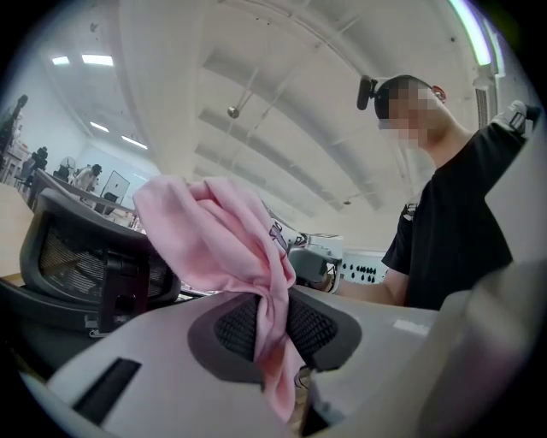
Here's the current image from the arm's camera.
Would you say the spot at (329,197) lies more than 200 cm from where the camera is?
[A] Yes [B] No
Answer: A
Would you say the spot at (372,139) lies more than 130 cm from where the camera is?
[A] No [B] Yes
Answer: B
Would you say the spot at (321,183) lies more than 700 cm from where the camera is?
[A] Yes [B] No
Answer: B
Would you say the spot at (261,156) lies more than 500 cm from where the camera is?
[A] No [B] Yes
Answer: A
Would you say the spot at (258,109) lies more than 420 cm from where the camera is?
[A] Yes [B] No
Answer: B
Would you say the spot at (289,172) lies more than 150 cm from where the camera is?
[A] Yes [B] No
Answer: A
